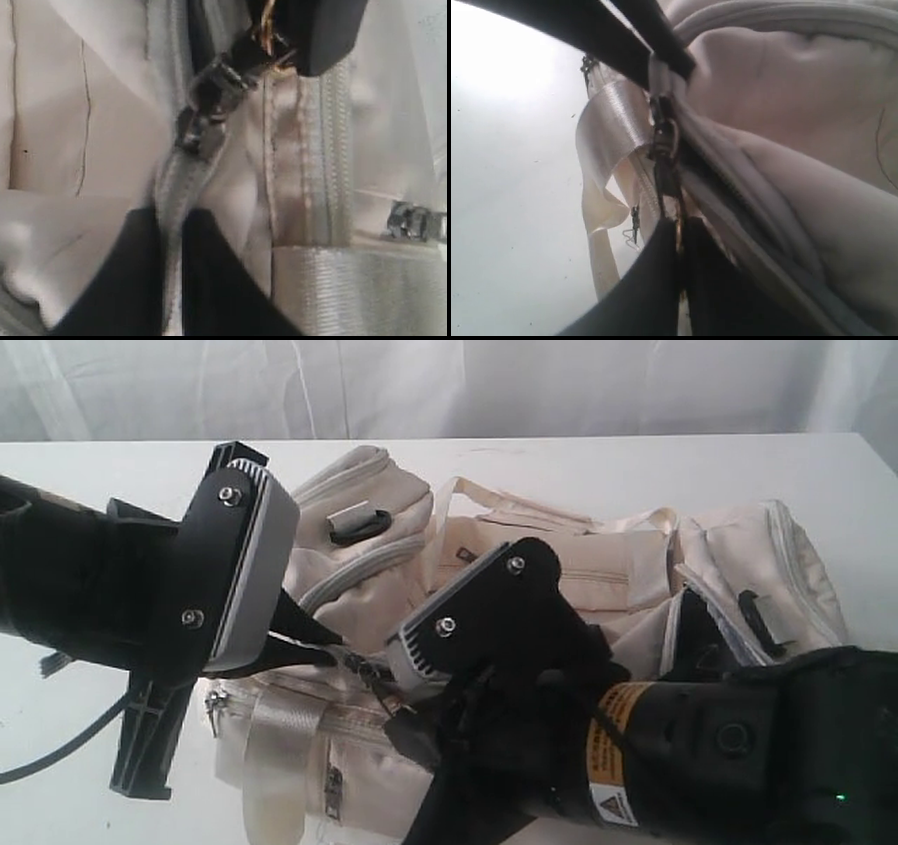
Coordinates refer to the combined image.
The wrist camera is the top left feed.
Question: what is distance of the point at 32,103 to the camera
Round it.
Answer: About 36 cm from the camera.

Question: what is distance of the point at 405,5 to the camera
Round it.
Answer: About 27 cm from the camera.

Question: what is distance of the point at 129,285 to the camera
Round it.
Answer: About 9 cm from the camera.

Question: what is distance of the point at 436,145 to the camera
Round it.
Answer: About 27 cm from the camera.

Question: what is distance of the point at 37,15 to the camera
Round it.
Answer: About 37 cm from the camera.

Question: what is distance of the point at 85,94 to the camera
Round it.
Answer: About 34 cm from the camera.

